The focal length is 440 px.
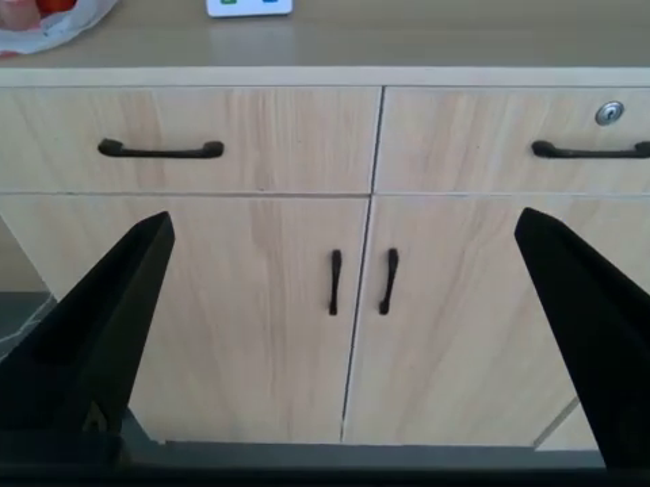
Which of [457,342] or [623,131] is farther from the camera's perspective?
[457,342]

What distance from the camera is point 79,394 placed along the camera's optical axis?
0.068 m

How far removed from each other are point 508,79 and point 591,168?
0.508 ft

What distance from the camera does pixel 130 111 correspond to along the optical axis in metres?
0.413

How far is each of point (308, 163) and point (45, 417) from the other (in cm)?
41.4

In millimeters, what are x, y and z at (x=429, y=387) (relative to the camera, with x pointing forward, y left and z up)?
(872, -205, -285)

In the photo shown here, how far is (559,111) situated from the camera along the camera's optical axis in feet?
1.387

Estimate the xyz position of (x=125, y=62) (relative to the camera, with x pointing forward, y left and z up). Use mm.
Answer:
(390, 180, 163)

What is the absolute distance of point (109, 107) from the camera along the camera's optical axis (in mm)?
411

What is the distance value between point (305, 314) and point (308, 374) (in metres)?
0.208

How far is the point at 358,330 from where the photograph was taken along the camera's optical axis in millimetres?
712

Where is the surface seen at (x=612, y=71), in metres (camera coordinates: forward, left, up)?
(0.401, -0.259, 0.156)

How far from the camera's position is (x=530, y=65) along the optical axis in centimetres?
40.0

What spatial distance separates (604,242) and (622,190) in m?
0.092

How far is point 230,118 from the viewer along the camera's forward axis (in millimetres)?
420

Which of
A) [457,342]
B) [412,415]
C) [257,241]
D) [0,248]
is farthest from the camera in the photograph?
[0,248]

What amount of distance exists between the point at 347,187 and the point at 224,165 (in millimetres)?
134

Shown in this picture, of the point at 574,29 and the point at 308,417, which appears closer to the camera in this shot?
the point at 574,29

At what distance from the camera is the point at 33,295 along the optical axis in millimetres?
1277

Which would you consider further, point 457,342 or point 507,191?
point 457,342

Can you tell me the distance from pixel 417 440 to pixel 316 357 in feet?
1.631

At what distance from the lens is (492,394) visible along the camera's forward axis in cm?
89.2

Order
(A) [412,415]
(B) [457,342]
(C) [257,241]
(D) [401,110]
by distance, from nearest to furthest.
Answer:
(D) [401,110] < (C) [257,241] < (B) [457,342] < (A) [412,415]
